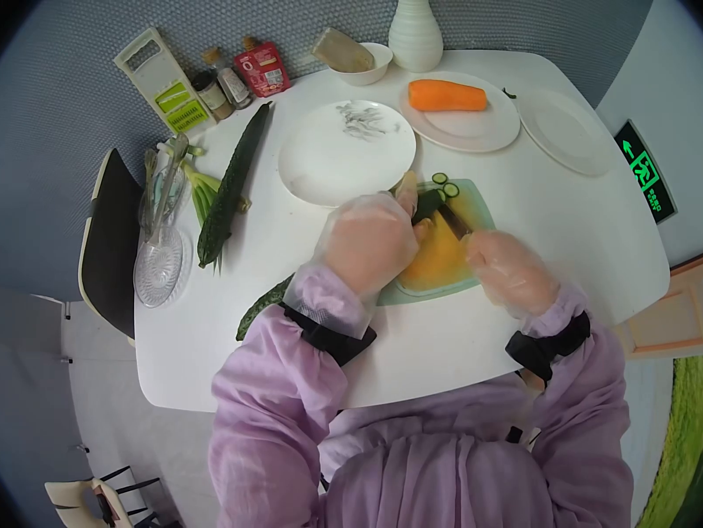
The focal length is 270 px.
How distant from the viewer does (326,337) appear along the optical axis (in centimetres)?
24.5

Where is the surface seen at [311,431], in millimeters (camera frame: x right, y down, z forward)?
(-50, 199, 277)

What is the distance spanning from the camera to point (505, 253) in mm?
230

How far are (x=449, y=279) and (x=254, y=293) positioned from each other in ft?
0.844

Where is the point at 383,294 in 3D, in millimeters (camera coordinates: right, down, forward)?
(37, 36, 312)

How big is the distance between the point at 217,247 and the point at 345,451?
384 millimetres

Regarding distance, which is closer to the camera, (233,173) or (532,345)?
(532,345)

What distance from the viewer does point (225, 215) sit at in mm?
353

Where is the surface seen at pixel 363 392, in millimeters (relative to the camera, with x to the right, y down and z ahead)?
(12, 145, 285)

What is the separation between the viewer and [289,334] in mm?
232

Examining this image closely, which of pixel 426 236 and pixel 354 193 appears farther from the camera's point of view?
pixel 354 193

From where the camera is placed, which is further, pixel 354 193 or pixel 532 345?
pixel 354 193

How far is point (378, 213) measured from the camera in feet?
0.880

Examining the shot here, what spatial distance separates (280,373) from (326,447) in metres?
0.269

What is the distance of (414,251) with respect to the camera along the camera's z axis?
0.274 metres

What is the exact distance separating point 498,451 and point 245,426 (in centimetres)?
26.6

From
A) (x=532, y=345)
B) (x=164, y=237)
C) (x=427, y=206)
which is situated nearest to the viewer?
(x=532, y=345)

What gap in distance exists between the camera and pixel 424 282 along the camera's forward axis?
1.006ft

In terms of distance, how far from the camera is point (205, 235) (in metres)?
0.334

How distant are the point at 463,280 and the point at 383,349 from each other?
122 mm

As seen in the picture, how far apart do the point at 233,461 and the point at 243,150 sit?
43.3 cm

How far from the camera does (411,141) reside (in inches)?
13.64

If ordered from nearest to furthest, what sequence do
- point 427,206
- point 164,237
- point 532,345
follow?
point 532,345
point 427,206
point 164,237
